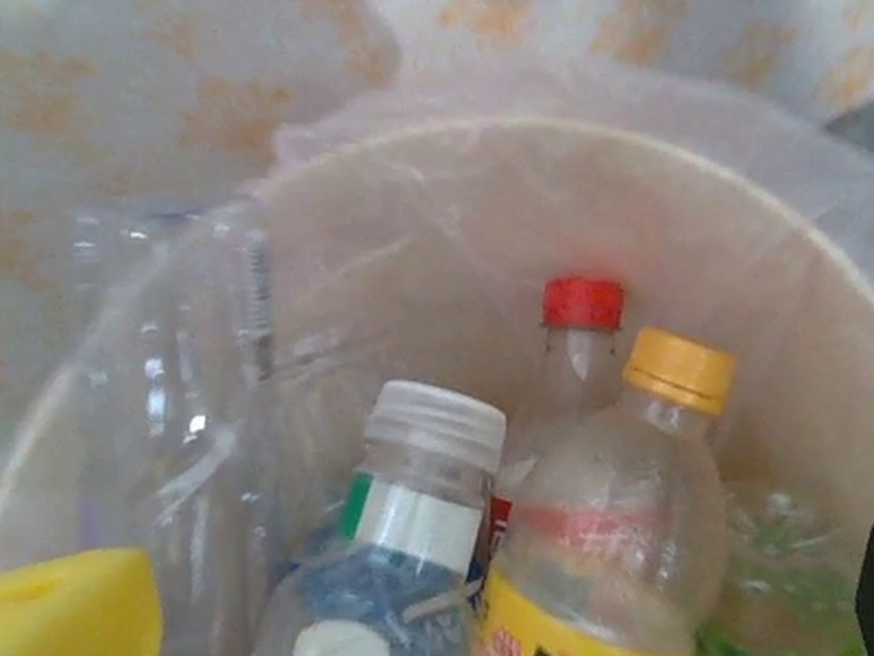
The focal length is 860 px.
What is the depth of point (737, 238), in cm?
24.1
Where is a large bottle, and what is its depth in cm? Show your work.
Pixel: (607, 565)
Edges: (510, 530), (713, 602)
Apparent size = √((713 - 510)² + (602 - 530)²) = 215 px
Actual size ≈ 6.1 cm
Distance from the camera = focal length · actual size / apparent size = 860 · 6.1 / 215 = 24.4 cm
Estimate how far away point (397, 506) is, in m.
0.24
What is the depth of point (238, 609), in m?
0.26
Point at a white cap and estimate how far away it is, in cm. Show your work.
Pixel: (423, 417)
Edges: (375, 404), (502, 442)
Apparent size = √((502 - 375)² + (442 - 404)²) = 133 px
Actual size ≈ 3.9 cm
Distance from the camera = focal length · actual size / apparent size = 860 · 3.9 / 133 = 25.2 cm
